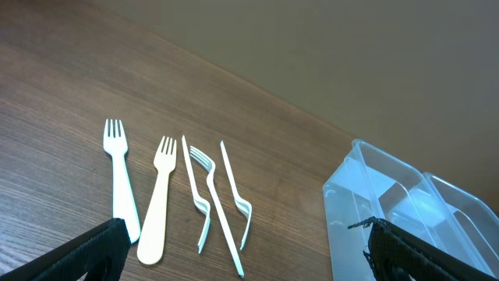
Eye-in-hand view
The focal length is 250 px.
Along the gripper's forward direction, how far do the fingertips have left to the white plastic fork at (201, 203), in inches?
6.2 in.
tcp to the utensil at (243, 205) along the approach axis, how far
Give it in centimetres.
17.5 cm.
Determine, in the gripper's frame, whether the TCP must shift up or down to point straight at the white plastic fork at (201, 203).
Down.
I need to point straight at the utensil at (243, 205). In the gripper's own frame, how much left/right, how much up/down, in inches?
Left by 0.3 in, down by 5.4 in.
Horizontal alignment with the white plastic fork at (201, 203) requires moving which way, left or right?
Left.
